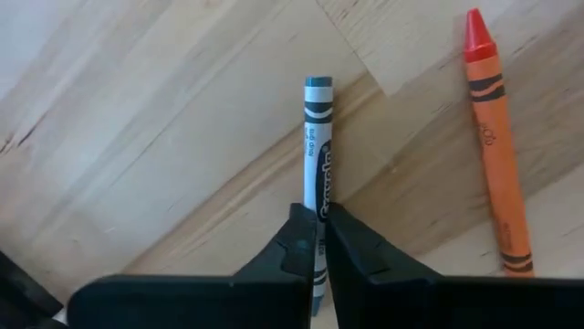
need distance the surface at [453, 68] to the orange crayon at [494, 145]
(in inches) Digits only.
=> 1.0
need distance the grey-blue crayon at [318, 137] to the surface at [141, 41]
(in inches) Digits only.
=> 2.6
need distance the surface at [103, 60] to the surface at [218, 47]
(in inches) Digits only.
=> 1.6
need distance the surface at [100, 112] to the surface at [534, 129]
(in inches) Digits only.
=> 5.7
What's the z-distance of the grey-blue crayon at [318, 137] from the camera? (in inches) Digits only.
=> 3.5
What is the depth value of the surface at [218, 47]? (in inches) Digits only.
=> 3.7
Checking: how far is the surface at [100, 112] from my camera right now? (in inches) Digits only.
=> 4.1
